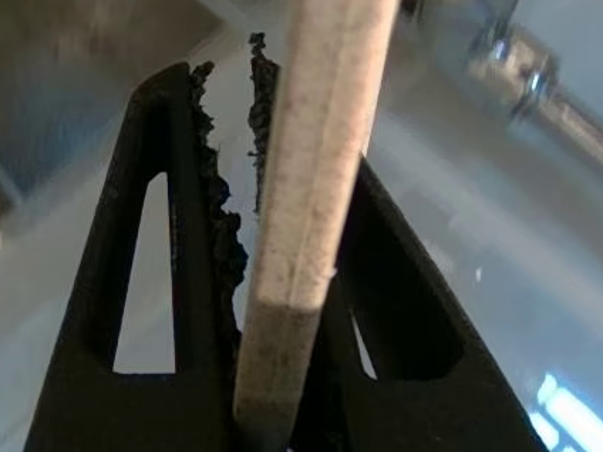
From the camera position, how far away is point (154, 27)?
457 millimetres

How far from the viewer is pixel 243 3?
1.514ft

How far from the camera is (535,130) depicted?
0.574m

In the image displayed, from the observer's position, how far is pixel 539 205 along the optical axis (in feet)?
1.971

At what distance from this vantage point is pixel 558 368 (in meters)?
0.579

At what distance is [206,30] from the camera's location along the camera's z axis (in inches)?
18.09
